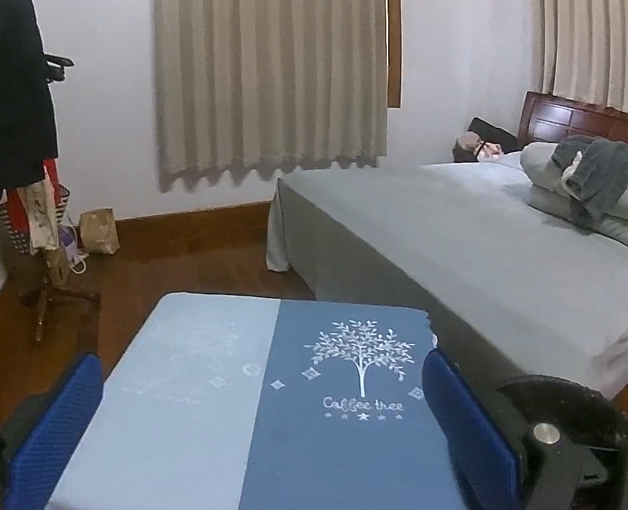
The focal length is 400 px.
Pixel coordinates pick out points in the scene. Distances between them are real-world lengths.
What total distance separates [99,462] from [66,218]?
211.3cm

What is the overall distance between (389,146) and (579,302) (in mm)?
2153

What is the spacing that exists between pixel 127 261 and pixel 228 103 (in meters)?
1.122

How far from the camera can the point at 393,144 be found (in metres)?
2.892

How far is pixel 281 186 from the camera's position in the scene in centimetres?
208.2

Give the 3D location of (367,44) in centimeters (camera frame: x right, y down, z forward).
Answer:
(39.1, -139.6, 238.5)

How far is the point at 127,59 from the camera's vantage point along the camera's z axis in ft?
6.207

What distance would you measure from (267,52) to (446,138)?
1.680 metres

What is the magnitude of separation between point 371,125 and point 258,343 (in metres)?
2.223

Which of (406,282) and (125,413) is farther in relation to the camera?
(406,282)

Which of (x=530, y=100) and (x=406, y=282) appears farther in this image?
(x=530, y=100)

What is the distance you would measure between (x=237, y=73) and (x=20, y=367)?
195.9 centimetres

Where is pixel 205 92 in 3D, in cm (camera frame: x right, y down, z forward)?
(-61.2, -94.5, 210.8)

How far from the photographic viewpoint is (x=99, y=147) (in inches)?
80.44

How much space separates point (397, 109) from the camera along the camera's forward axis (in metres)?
2.789

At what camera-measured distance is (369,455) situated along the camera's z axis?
1.707 feet

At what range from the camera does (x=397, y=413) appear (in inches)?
23.43

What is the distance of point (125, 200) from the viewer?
2247mm

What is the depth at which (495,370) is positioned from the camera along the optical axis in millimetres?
861

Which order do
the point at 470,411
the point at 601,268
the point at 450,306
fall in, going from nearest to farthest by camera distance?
the point at 470,411
the point at 450,306
the point at 601,268

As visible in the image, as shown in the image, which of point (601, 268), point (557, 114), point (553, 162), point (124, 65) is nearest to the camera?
point (601, 268)

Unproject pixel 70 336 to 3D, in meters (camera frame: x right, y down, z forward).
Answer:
(-1.051, 0.373, 1.477)

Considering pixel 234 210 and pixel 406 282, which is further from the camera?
pixel 234 210
